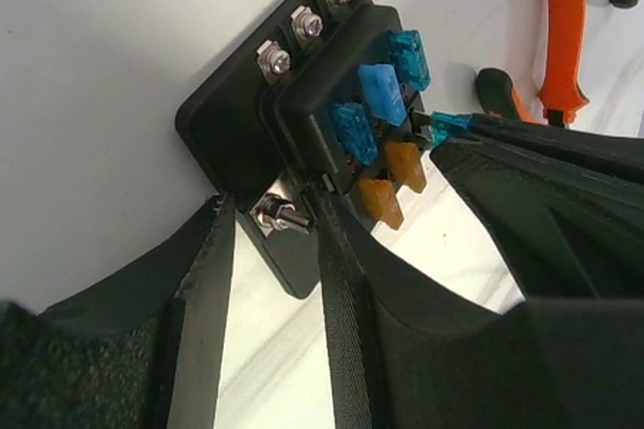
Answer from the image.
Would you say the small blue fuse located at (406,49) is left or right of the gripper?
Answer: Right, that's it.
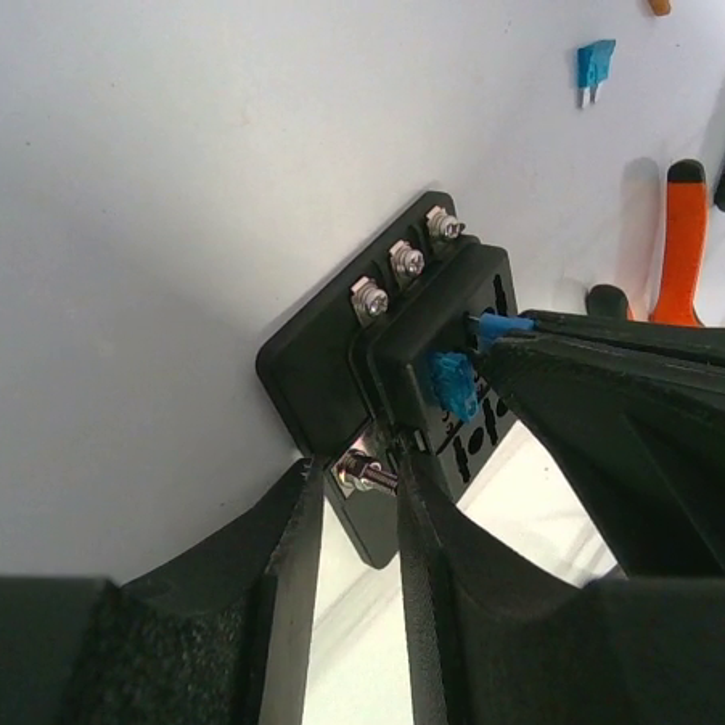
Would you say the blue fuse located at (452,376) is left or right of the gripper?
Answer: Right, that's it.
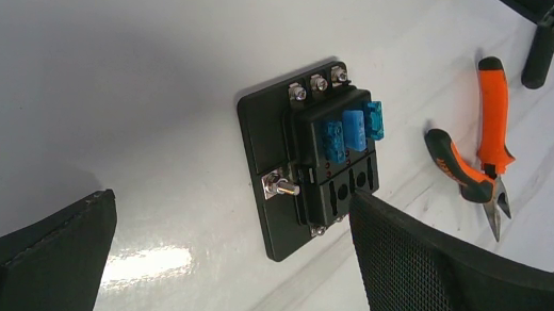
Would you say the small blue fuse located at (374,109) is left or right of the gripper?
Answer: Right, that's it.
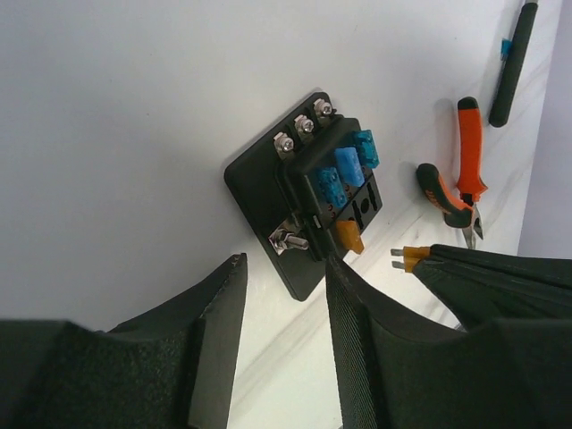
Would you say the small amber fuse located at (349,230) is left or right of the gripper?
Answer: Right, that's it.
